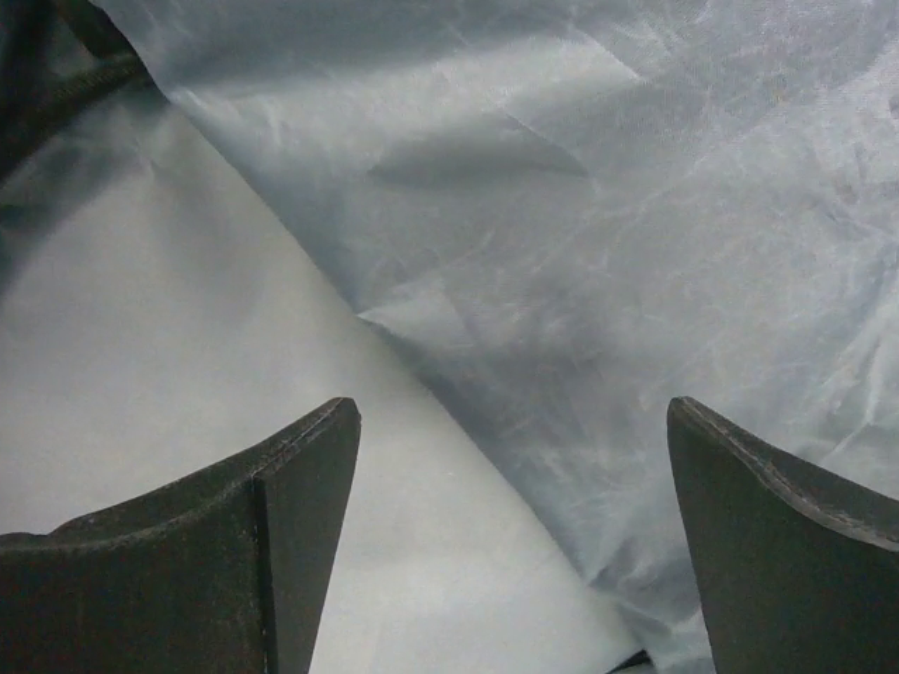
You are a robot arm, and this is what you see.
Straight-line range from the fingertips to the bag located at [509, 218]: 0.064 m.
